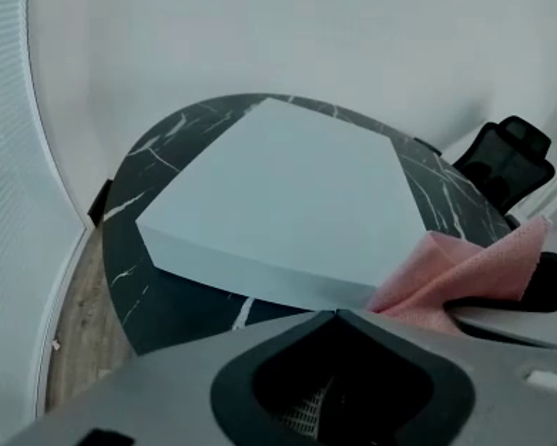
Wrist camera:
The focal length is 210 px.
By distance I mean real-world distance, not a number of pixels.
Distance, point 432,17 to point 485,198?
About 32.6 inches.

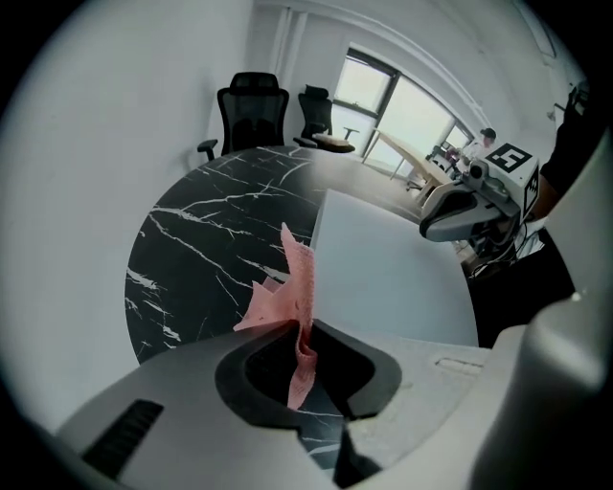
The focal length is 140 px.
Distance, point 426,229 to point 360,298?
About 4.4 inches.

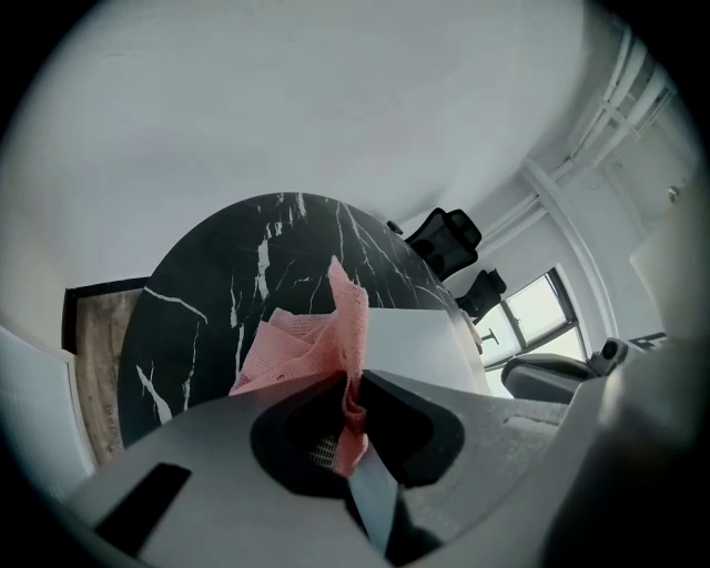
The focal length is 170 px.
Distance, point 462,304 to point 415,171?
About 60.3 inches.

